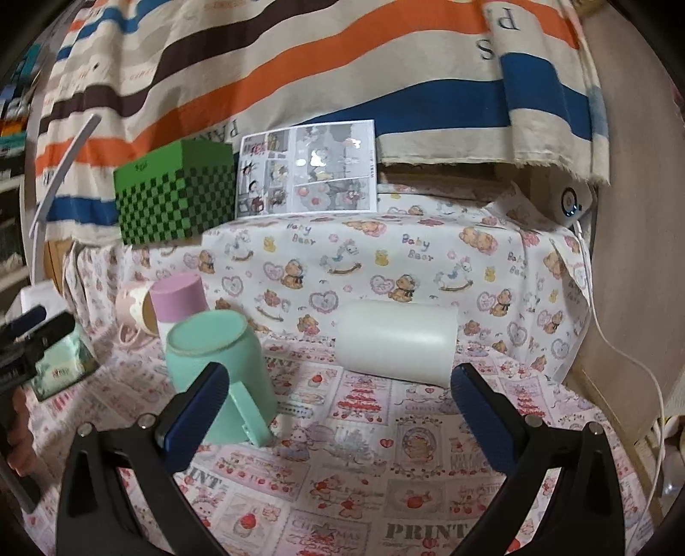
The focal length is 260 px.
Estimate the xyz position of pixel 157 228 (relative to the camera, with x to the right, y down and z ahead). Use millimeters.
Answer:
(-259, -85, 297)

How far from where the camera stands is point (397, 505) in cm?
12.7

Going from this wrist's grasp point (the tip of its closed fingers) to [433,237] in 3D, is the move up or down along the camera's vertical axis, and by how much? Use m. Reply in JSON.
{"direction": "up", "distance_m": 0.091}

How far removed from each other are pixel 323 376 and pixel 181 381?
0.15 metres

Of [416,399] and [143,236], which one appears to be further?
[143,236]

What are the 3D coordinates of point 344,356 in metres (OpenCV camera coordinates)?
(0.003, 0.064, 0.242)

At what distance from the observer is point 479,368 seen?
0.26 m

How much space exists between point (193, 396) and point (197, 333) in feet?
0.40

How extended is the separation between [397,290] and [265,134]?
13.09 inches

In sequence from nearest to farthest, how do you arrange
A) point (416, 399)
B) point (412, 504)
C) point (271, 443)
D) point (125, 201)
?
point (412, 504)
point (271, 443)
point (416, 399)
point (125, 201)

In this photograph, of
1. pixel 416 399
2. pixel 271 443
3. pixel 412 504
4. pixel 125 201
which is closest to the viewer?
pixel 412 504

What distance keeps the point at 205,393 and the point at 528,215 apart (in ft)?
1.42

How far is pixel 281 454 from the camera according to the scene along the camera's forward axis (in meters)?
0.17

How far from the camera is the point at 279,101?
0.34 metres

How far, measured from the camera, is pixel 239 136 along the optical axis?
38.3 cm

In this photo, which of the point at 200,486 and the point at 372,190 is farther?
the point at 372,190

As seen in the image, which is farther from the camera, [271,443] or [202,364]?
[271,443]

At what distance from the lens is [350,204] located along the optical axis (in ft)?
1.20

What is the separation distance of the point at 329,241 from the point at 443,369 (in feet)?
0.58

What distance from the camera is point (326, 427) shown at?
20.0 cm

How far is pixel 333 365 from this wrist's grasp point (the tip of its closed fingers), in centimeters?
16.0

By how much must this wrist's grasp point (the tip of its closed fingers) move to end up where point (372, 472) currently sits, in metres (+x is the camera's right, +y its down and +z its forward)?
(0.022, 0.097, 0.026)

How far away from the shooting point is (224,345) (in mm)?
168

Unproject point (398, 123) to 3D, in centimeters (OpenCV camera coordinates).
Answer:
(8.0, -23.0, 30.7)

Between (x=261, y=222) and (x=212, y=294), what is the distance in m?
0.13

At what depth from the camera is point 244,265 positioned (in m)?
0.32

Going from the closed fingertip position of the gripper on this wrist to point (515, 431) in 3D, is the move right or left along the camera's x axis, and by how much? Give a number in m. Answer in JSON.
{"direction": "right", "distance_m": 0.051}
